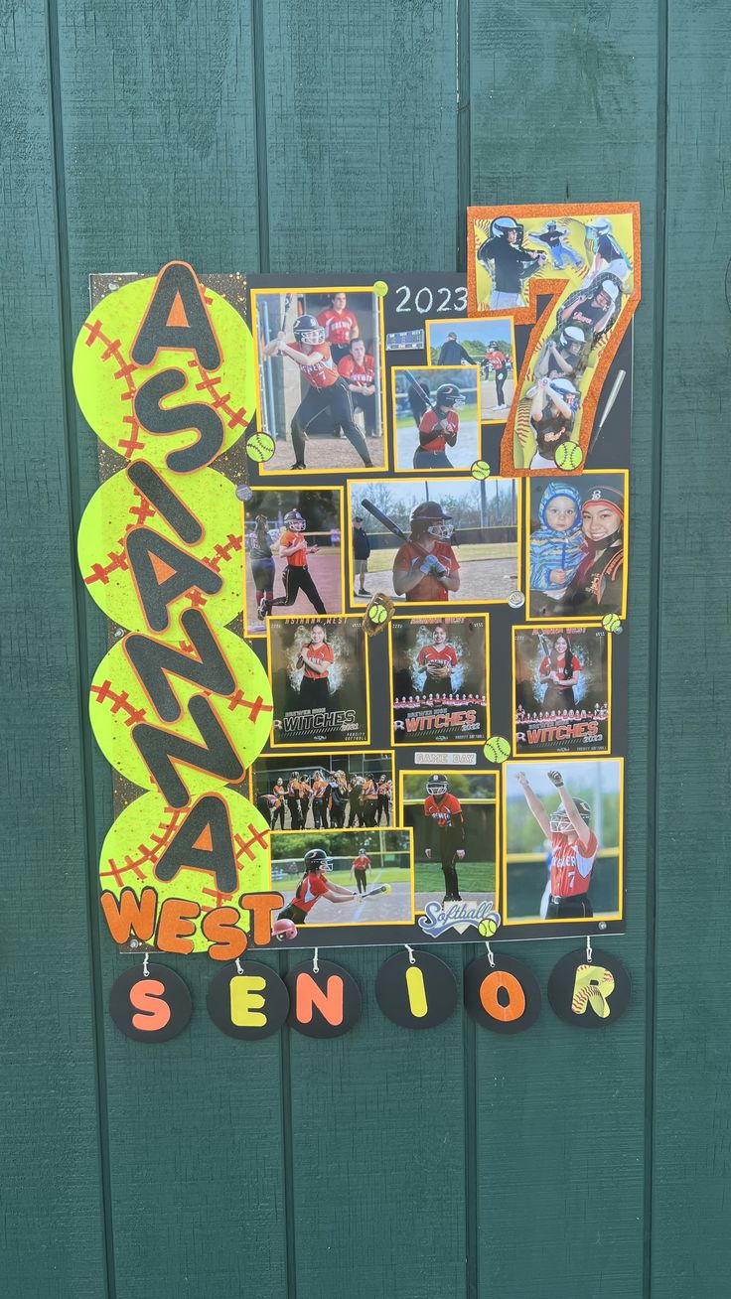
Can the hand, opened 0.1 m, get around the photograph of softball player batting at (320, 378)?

No

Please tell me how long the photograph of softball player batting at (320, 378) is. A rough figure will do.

0.2 m

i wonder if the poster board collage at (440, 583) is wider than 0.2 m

Yes

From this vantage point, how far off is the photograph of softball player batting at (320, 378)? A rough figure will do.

1.4 m

